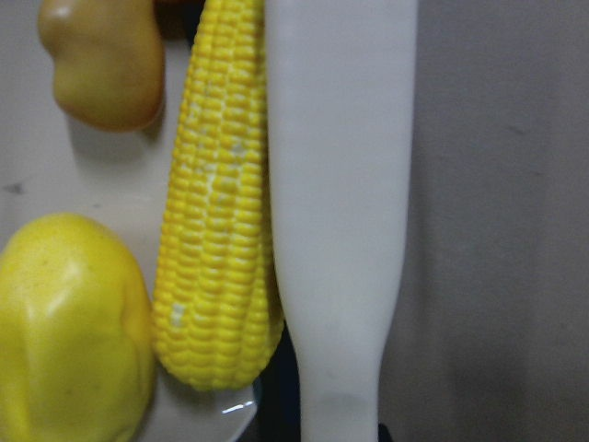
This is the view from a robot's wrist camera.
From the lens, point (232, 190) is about 0.130 m away.
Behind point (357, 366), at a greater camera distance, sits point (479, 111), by 0.061 m.
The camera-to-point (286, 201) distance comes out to 0.112 m.
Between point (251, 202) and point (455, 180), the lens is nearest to point (251, 202).
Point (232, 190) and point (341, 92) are 0.045 m apart.
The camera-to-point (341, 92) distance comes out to 0.105 m.
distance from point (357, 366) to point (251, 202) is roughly 0.057 m
